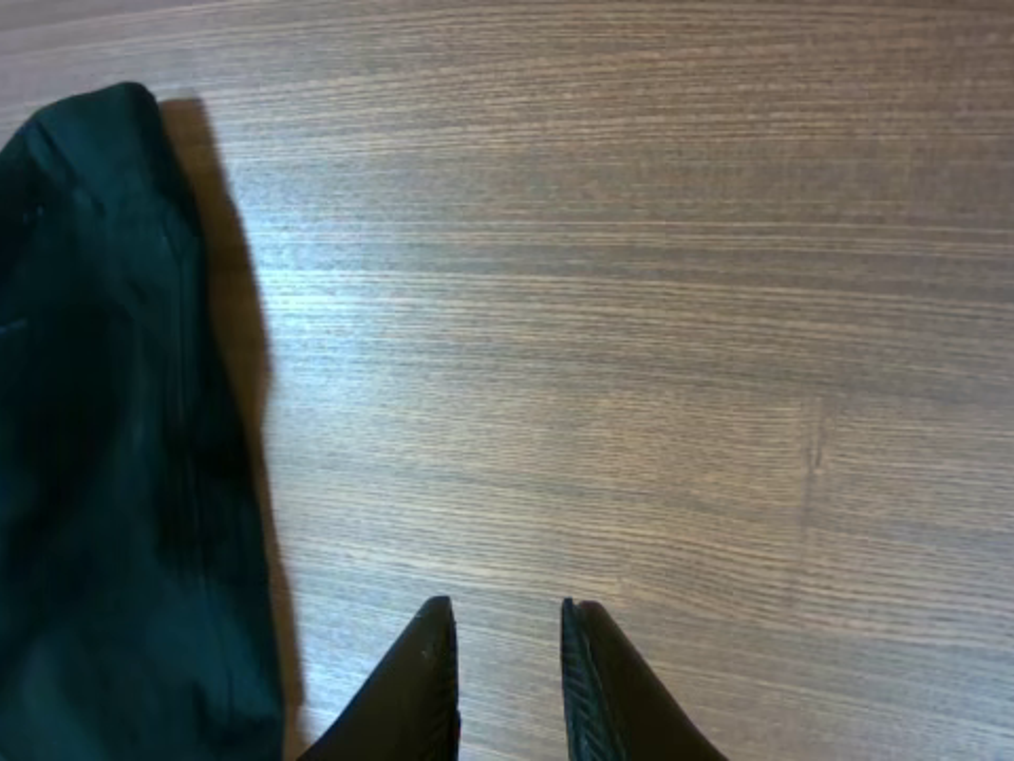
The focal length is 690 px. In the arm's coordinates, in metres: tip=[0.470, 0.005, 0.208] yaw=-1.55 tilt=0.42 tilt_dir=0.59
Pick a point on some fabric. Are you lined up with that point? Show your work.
Fabric: at (62, 614)
Spot straight below the gripper: (637, 420)
Error right in the picture ≈ -0.312 m
Error up in the picture ≈ -0.121 m
Picture right, in the arm's axes = (cos(yaw), sin(yaw)) = (cos(-1.55), sin(-1.55)) = (0.021, -1.000)
Picture up, in the arm's axes = (-sin(yaw), cos(yaw)) = (1.000, 0.021)
Move = error right × picture right + error up × picture up = -0.312 × (0.021, -1.000) + (-0.121) × (1.000, 0.021) = (-0.128, 0.309) m
Goal = tip + move = (0.470, 0.005) + (-0.128, 0.309) = (0.342, 0.314) m
Length of the move = √((-0.128)² + 0.309²) = 0.334 m
Lined up (within 0.02 m)? 0.334 ≥ 0.02, so no
